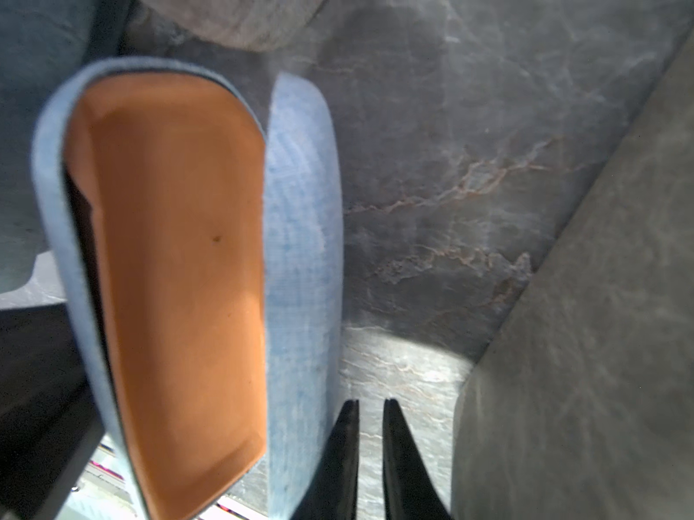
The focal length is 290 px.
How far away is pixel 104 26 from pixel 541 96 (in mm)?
133

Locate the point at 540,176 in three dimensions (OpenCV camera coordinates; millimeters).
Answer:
(57, -23, 81)

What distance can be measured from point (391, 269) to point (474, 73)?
6.2 cm

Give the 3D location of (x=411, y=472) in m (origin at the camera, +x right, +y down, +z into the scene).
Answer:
(0.015, 0.044, 0.065)

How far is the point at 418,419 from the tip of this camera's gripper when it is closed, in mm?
42

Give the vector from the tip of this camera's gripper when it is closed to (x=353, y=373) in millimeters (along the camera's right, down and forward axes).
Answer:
(-4, -2, 33)

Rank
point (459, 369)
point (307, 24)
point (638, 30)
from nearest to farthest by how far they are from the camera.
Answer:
point (638, 30)
point (307, 24)
point (459, 369)

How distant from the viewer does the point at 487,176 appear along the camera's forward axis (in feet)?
0.281

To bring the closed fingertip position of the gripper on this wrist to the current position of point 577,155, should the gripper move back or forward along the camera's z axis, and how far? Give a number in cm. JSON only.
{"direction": "back", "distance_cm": 1.9}

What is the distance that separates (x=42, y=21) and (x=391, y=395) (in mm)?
158

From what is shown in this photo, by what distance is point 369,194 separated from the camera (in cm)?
9.9

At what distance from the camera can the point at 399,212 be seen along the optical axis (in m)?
0.098

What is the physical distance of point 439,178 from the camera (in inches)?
3.55

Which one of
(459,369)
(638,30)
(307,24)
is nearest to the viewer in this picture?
(638,30)

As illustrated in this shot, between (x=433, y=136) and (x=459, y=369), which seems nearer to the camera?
(x=433, y=136)

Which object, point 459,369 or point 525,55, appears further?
point 459,369

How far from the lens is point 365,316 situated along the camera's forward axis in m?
0.117

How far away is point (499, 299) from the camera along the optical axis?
0.097 m

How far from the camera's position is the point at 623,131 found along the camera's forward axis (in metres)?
0.072

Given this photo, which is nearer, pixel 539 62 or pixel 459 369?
pixel 539 62

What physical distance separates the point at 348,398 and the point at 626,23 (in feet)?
0.484

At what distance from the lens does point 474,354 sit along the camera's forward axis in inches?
4.23

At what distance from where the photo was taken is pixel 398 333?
11.4 centimetres

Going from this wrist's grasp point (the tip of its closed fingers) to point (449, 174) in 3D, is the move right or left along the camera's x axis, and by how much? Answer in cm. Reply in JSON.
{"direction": "right", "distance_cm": 2.5}

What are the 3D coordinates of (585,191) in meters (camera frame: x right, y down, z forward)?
(0.069, -0.018, 0.079)

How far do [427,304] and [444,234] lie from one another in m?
0.026
